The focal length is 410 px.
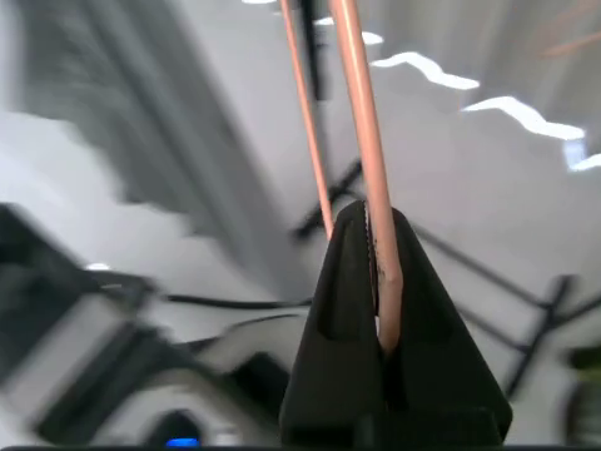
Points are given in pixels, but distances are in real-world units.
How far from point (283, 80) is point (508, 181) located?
933 mm

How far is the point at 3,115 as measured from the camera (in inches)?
64.82

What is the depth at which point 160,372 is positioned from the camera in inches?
17.35

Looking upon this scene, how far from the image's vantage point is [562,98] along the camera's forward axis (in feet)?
4.091

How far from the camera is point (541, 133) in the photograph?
1.357m

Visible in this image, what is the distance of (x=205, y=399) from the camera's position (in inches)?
16.60

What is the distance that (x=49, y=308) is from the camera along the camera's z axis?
18.48 inches

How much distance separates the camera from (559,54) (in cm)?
115.0

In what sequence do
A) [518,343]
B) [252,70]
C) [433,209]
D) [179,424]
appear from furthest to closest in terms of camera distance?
[252,70] > [433,209] > [518,343] > [179,424]

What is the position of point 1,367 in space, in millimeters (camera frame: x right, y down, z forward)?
(-317, 152, 454)

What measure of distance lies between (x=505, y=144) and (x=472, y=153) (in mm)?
122

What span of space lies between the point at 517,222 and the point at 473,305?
12.65 inches

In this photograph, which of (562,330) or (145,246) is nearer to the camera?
(562,330)

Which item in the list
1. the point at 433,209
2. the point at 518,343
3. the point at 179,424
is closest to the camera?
the point at 179,424

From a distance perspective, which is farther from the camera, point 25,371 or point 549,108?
point 549,108

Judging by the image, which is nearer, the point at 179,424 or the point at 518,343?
the point at 179,424

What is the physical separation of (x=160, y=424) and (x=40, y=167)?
1.418 metres

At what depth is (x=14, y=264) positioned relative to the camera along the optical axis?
19.55 inches

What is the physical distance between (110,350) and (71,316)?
6.1cm

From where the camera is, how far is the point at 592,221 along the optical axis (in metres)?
1.193

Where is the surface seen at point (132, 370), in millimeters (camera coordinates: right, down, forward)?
(-178, 154, 445)

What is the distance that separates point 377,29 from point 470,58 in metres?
0.378

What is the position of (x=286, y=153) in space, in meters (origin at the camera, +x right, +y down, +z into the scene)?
(-0.049, -0.260, 1.472)
